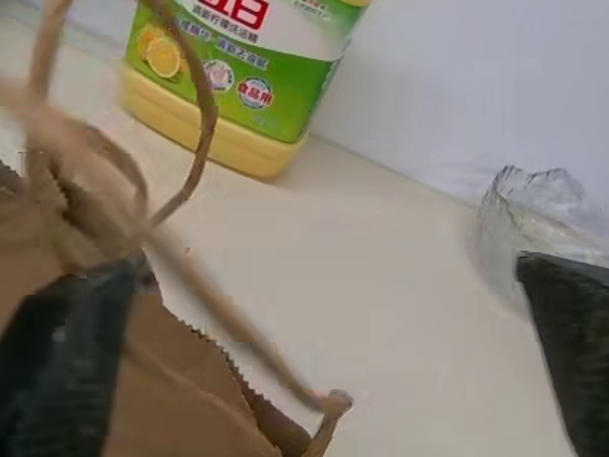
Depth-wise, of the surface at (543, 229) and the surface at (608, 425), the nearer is the surface at (608, 425).
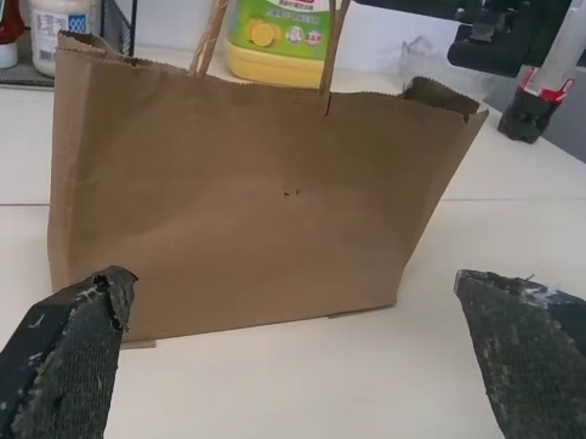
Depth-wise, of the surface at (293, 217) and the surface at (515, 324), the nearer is the surface at (515, 324).
